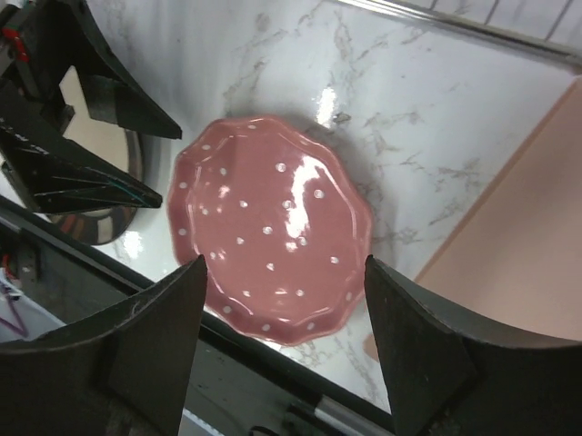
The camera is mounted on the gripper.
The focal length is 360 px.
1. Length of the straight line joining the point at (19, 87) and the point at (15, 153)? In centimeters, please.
5.4 centimeters
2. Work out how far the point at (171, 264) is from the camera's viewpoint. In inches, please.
15.2 inches
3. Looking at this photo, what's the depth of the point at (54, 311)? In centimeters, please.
52.7 centimeters
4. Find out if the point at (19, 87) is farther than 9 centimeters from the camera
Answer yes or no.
yes
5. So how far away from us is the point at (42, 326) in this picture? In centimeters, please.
56.0 centimeters
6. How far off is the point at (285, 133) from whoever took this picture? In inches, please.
10.3 inches
